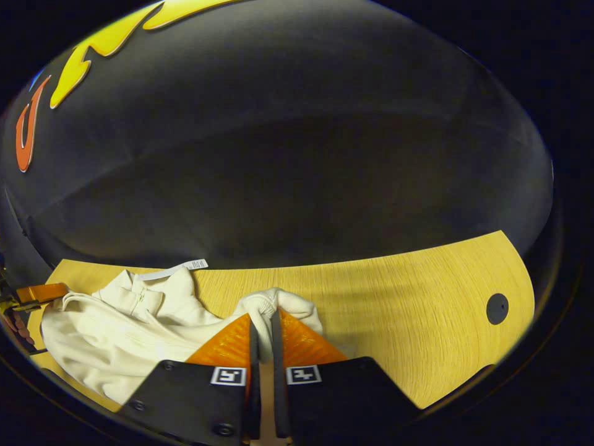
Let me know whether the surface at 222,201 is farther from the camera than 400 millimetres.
No

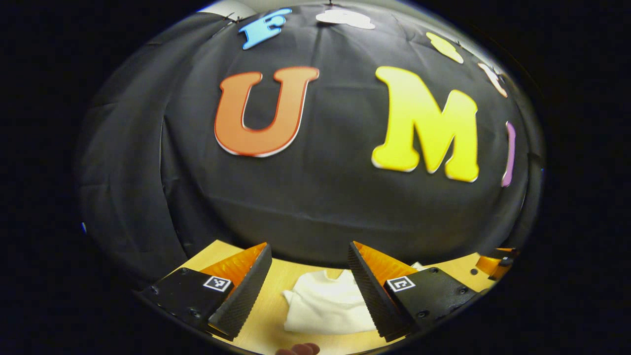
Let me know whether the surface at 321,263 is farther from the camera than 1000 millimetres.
No

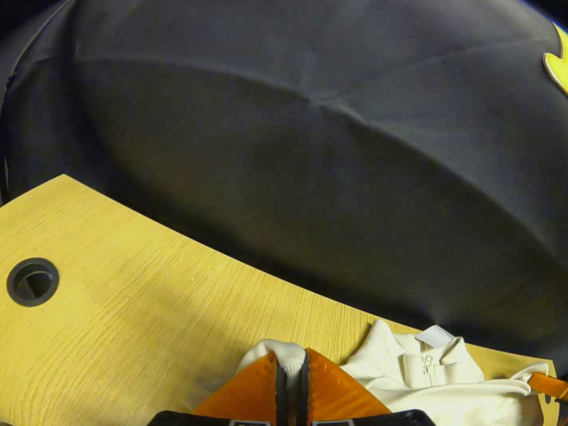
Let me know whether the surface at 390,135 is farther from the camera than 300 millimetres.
No

